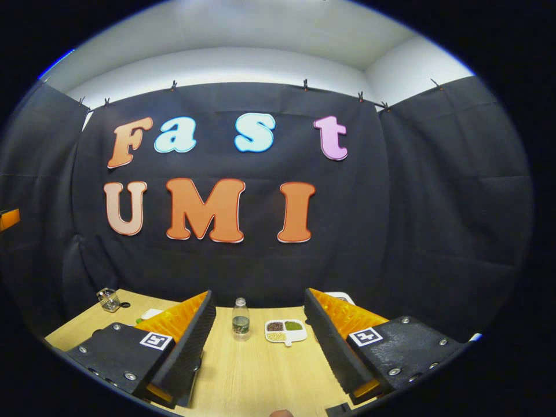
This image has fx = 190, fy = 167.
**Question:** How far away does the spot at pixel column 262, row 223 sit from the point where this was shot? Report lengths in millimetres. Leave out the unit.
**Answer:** 814

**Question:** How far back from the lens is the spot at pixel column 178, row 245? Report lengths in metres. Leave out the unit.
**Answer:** 0.743

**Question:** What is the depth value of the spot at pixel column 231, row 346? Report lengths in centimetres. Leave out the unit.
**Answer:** 45.0

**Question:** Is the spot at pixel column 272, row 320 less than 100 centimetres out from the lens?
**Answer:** Yes

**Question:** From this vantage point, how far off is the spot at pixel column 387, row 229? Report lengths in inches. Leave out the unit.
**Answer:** 35.8

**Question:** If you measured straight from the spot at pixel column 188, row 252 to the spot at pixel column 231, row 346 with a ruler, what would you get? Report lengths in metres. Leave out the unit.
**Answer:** 0.505

